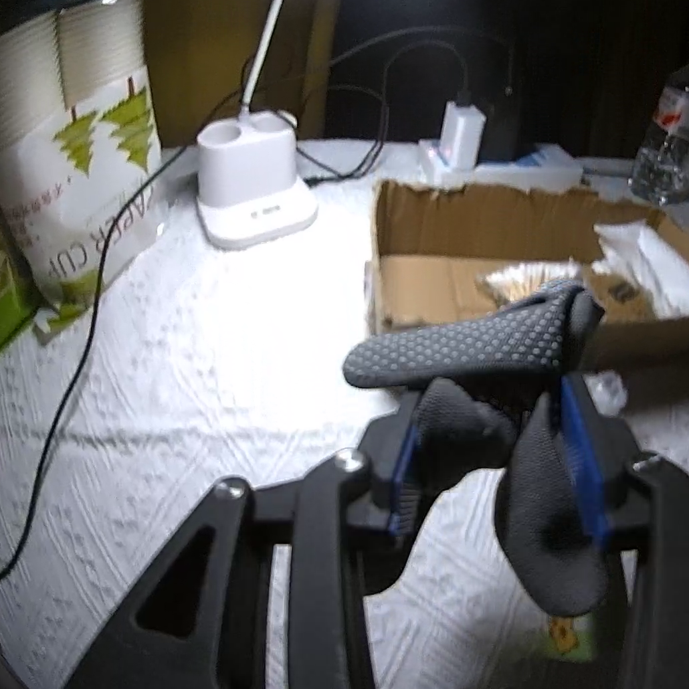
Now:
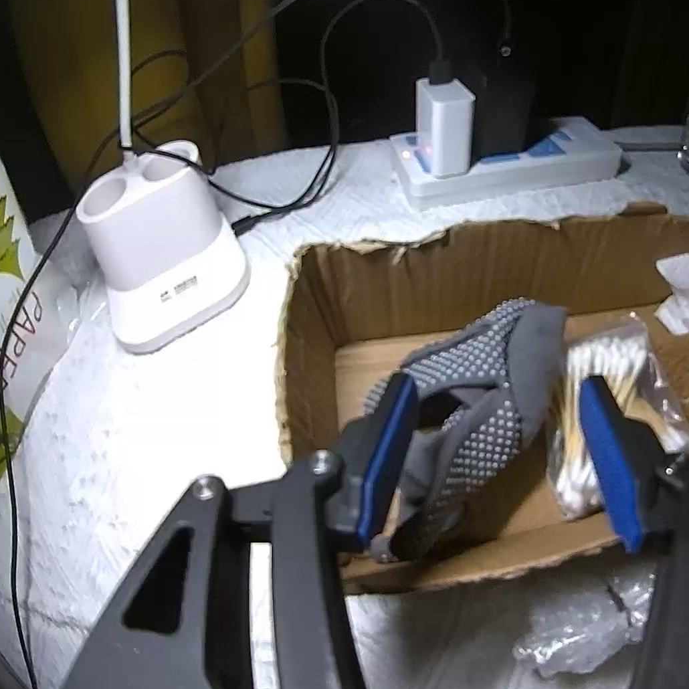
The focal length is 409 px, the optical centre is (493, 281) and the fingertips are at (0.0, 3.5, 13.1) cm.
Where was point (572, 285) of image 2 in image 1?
[533, 233]
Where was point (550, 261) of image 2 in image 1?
[521, 215]
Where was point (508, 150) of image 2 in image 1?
[502, 159]
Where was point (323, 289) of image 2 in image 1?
[385, 210]
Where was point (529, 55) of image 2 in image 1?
[522, 97]
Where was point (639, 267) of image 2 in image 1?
[579, 227]
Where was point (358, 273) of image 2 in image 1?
[408, 204]
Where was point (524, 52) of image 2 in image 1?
[519, 94]
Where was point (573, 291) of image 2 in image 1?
[534, 238]
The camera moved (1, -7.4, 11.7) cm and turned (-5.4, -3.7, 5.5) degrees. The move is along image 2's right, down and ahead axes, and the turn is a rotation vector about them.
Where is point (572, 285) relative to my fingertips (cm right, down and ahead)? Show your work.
Same point in image 1: (533, 233)
Lens distortion: small
Without the rotation = (533, 233) rotated by (5.4, 3.7, -5.5) degrees = (554, 188)
Disparity in y = 188 - 285 = -97 px
Pixels from centre = 188 - 281 = -93 px
Depth = (focal length * move down - pixels from centre * move ahead) / disparity = (409 * (-7.4) - (-93) * 11.7) / (-97) = (-3026.6 - (-1088.1)) / (-97) = -1938.5 / (-97) = 20.0 cm
Right of the camera = (x - centre x) * depth / focal length = (572 - 493) * 20.0 / 409 = 3.9 cm
Down from the camera = (y - centre y) * depth / focal length = (285 - 281) * 20.0 / 409 = 0.2 cm
Offset = (right, down, depth) - fingertips = (3.9, 0.2, 20.0) - (0.0, 3.5, 13.1) = (3.9, -3.3, 6.9) cm
If I closed now, would that point be between the fingertips? no
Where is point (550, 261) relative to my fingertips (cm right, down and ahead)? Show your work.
Same point in image 1: (521, 215)
Lens distortion: small
Without the rotation = (521, 215) rotated by (5.4, 3.7, -5.5) degrees = (540, 170)
Disparity in y = 170 - 261 = -91 px
Pixels from centre = 170 - 281 = -111 px
Depth = (focal length * move down - pixels from centre * move ahead) / disparity = (409 * (-7.4) - (-111) * 11.7) / (-91) = (-3026.6 - (-1298.7)) / (-91) = -1727.9 / (-91) = 19.0 cm
Right of the camera = (x - centre x) * depth / focal length = (550 - 493) * 19.0 / 409 = 2.6 cm
Down from the camera = (y - centre y) * depth / focal length = (261 - 281) * 19.0 / 409 = -0.9 cm
Offset = (right, down, depth) - fingertips = (2.6, -0.9, 19.0) - (0.0, 3.5, 13.1) = (2.6, -4.4, 5.9) cm
If I closed now, would that point be between the fingertips? no
